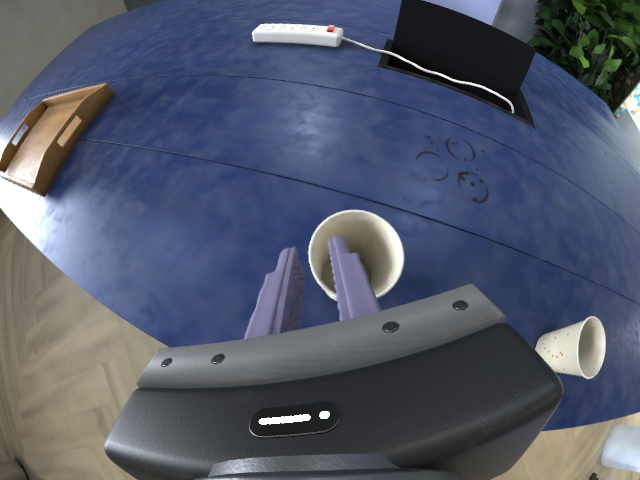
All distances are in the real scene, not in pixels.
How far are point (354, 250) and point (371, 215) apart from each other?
0.231 ft

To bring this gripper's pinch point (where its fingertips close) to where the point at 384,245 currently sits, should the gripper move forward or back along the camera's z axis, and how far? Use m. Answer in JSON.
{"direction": "forward", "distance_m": 0.047}

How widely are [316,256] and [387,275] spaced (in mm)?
65

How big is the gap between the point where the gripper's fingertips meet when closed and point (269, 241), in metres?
0.136

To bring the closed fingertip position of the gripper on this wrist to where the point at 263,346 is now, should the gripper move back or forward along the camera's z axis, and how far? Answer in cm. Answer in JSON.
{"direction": "back", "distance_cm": 11.5}

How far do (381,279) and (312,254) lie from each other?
0.249 ft

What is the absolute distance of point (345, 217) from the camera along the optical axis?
0.222 metres

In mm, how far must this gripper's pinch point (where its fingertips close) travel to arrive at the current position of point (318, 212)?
146

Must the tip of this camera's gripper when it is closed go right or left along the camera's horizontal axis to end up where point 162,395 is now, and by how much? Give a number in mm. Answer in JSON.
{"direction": "left", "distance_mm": 40}

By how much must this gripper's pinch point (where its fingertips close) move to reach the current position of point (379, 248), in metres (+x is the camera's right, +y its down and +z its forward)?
(0.059, -0.004, 0.058)

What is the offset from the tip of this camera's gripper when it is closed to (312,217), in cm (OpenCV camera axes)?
(-0.6, -4.0, 13.5)

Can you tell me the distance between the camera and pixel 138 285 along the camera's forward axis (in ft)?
0.932

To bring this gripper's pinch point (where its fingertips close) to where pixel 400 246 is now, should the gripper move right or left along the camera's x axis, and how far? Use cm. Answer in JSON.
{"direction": "right", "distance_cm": 6.8}

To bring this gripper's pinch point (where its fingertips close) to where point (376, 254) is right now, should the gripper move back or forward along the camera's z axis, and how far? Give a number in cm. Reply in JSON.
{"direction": "forward", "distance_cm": 6.8}

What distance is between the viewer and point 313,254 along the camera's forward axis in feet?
0.698

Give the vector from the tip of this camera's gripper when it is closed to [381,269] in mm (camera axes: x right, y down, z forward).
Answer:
(62, 16, 63)

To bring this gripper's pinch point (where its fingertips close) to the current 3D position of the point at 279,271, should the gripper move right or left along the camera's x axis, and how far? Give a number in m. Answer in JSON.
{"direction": "left", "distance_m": 0.020}

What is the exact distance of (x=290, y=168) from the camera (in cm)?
34.8

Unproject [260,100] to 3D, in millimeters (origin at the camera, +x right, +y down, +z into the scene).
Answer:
(-103, -243, 405)

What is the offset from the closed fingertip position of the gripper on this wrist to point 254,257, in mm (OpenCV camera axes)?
(-74, 8, 116)
